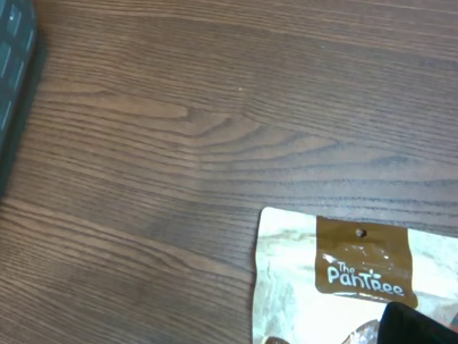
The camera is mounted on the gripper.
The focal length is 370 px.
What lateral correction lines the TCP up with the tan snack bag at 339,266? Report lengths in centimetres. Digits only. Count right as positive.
12.3
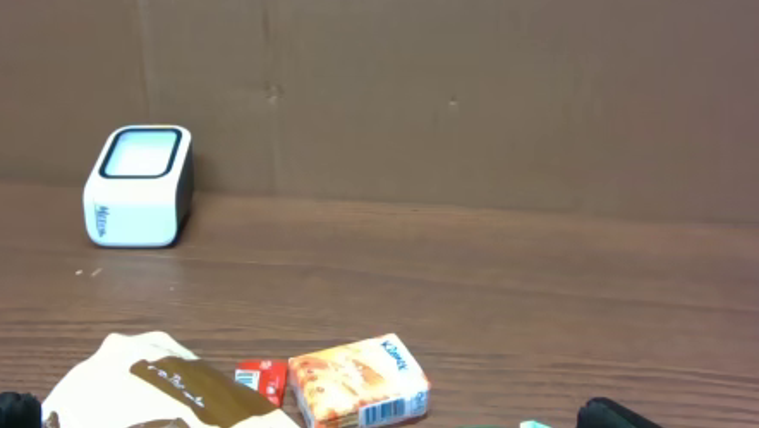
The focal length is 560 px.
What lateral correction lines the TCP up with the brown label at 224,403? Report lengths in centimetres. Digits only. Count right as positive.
-4.9
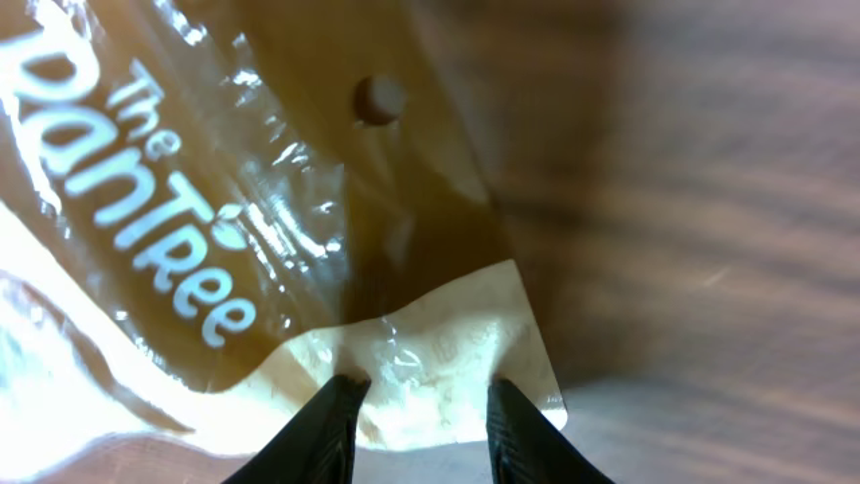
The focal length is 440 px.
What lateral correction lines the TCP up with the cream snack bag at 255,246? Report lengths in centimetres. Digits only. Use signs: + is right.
-3.5
